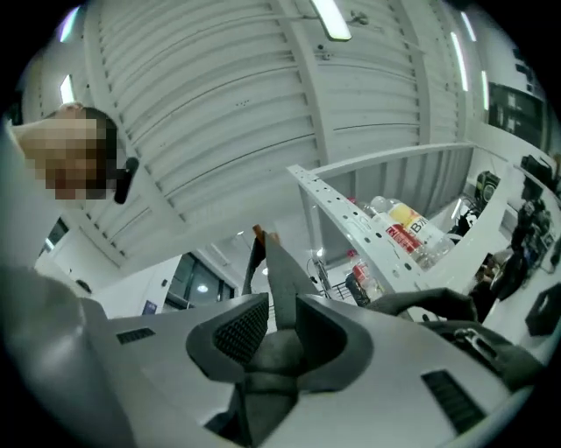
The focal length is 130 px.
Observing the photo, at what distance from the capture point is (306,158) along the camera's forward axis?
133.1 centimetres

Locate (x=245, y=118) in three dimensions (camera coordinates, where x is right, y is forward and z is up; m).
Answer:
(-0.334, 0.998, 0.972)

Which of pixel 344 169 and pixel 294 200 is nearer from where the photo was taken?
pixel 344 169

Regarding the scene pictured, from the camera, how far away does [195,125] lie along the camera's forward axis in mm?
915

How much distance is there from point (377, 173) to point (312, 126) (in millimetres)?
1051

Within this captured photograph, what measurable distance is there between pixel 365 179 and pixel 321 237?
12.62 inches

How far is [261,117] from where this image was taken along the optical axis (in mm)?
1023

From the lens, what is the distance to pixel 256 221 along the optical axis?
134.0cm

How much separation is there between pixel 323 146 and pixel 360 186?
0.93 metres

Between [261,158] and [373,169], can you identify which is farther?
[261,158]

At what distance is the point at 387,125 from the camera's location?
1.21m

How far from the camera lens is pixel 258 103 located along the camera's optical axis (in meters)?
0.94

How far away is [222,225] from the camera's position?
127.5 centimetres

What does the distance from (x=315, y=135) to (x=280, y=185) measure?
0.65 m

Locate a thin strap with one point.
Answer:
(280,271)

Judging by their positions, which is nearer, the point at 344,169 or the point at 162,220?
the point at 344,169

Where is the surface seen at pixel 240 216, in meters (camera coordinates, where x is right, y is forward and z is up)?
(-0.413, 1.270, 0.080)

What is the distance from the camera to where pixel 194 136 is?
971 mm
